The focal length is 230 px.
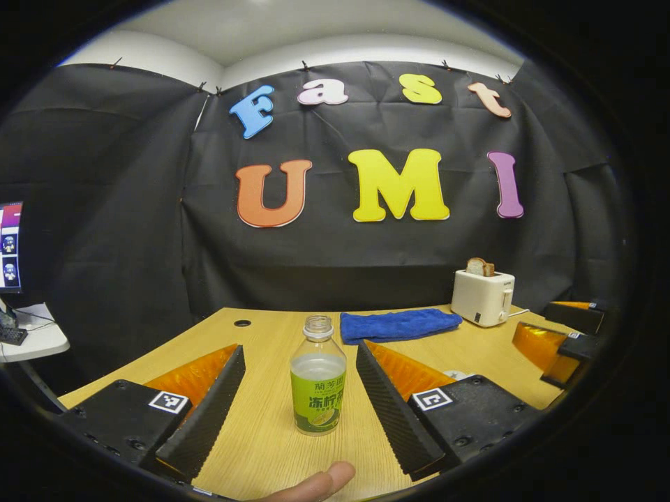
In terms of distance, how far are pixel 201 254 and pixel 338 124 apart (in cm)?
73.1

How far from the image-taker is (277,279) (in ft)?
2.267

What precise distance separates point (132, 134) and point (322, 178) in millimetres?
749

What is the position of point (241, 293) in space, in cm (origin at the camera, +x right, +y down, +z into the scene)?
(-32.0, 16.7, 70.7)

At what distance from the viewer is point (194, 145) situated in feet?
2.321

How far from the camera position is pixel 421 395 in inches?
2.81

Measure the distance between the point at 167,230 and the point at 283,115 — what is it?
26.33 inches

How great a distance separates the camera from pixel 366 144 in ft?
2.193

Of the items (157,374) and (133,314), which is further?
(133,314)

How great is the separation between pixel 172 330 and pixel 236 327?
31.7 cm

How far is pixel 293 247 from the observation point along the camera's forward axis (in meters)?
0.681

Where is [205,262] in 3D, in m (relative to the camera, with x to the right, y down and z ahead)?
(-0.458, 0.046, 0.697)

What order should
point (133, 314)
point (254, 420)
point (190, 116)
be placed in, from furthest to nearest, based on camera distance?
point (190, 116) → point (133, 314) → point (254, 420)

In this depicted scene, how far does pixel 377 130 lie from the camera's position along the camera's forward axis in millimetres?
663

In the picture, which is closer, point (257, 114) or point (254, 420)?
point (254, 420)

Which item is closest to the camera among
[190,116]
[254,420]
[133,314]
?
[254,420]

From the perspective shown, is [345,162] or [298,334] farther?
[345,162]

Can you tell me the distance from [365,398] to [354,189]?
62.3cm

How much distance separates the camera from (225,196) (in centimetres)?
70.0

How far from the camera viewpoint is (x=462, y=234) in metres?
0.653

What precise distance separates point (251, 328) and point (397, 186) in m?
0.634

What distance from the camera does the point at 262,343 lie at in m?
0.442

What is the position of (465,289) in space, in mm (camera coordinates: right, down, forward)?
(391, 125, 575)
